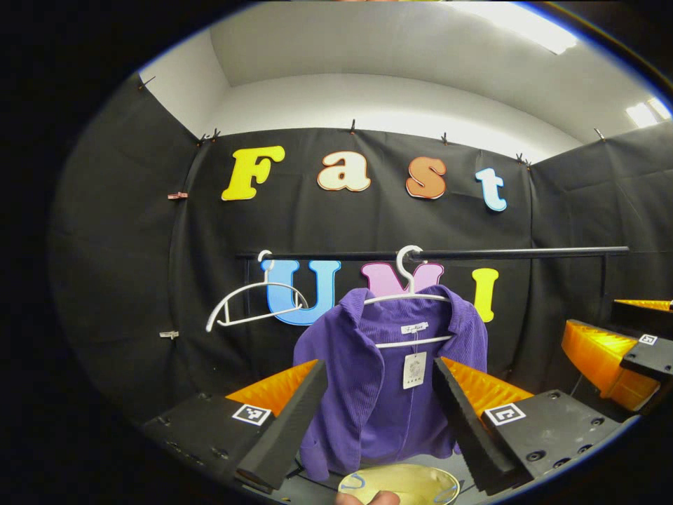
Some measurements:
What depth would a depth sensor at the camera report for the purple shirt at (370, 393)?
Somewhere near 0.304 m.
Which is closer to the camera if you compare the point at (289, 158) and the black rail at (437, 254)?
The black rail at (437, 254) is nearer.
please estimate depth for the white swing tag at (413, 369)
Roughly 0.374 m.
